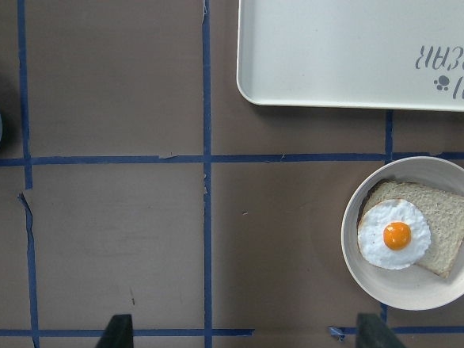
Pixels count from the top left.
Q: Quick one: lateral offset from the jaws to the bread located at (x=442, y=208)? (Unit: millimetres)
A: right by 283 millimetres
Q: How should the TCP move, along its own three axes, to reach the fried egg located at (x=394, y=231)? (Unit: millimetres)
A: right by 215 millimetres, down by 28 millimetres, forward by 305 millimetres
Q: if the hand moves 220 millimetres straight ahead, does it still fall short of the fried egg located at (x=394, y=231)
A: yes
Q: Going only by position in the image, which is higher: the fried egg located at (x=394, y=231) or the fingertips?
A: the fried egg located at (x=394, y=231)
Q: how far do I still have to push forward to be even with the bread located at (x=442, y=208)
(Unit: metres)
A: 0.320 metres
